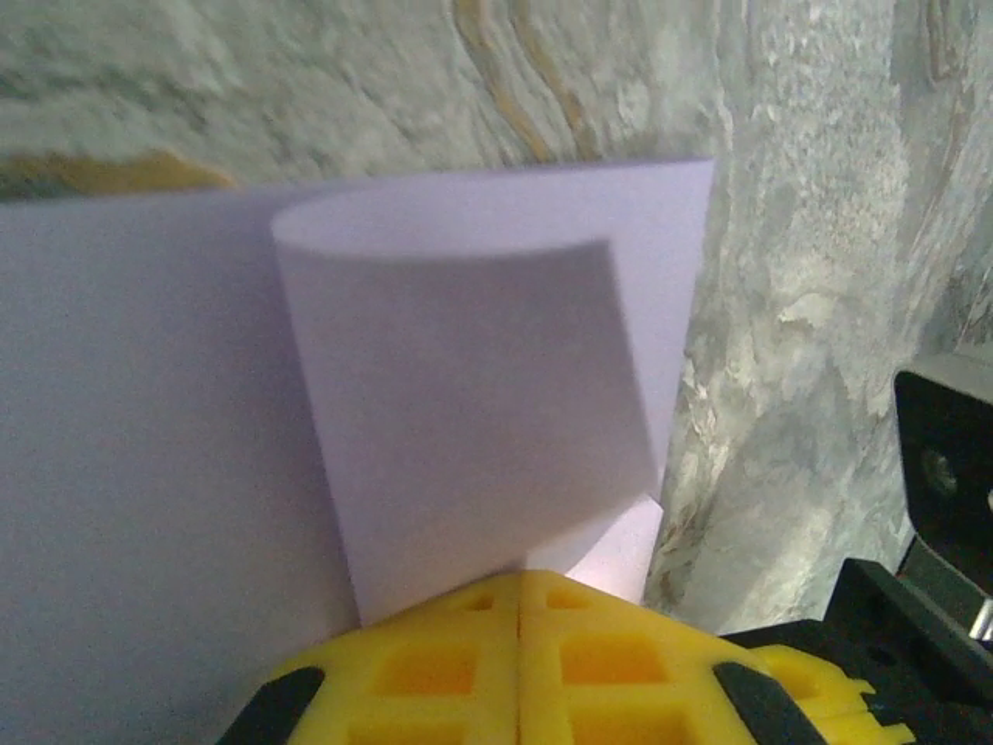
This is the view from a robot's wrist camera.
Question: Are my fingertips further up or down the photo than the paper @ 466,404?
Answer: Down.

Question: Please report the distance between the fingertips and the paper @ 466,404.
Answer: 3.7 centimeters.

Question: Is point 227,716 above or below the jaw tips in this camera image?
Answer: Below.

